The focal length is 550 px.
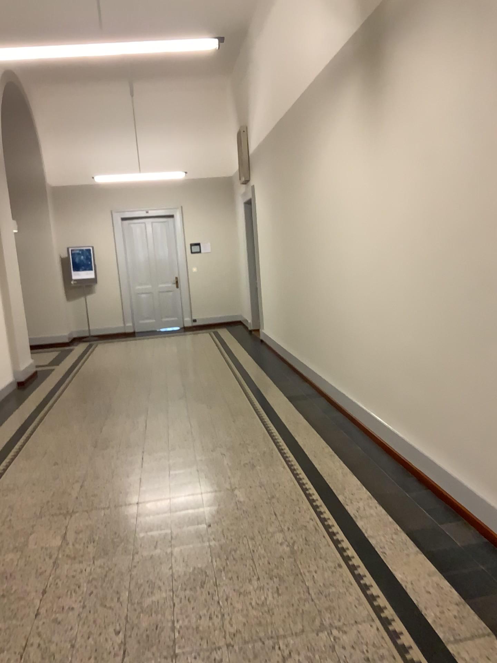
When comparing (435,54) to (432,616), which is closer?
(432,616)

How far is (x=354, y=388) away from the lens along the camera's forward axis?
4699mm

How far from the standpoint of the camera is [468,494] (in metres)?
2.93

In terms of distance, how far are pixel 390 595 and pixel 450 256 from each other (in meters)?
1.69

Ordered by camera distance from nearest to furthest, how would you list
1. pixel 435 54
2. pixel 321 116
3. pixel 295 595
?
pixel 295 595 < pixel 435 54 < pixel 321 116

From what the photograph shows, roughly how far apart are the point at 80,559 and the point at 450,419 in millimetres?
2120

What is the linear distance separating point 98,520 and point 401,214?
2617 mm

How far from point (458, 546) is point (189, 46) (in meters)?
3.34

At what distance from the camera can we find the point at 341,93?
4348mm

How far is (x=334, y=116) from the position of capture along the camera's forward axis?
4.57 meters

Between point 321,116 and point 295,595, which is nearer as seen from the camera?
point 295,595

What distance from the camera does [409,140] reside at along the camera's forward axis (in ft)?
10.7

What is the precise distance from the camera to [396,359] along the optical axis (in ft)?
12.4

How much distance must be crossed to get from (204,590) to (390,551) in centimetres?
93

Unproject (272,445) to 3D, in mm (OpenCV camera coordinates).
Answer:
(189, 939, 4293)

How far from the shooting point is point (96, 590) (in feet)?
8.45

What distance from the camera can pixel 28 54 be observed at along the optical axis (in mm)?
3389

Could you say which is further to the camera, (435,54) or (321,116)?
(321,116)

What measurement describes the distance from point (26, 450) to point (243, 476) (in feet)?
6.45

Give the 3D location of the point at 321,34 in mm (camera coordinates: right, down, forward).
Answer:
(609, -2400, 4578)

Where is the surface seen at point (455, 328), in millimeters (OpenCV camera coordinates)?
(1112, 25, 2957)

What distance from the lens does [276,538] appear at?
2.92m

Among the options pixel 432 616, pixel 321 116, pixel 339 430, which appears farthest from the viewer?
pixel 321 116
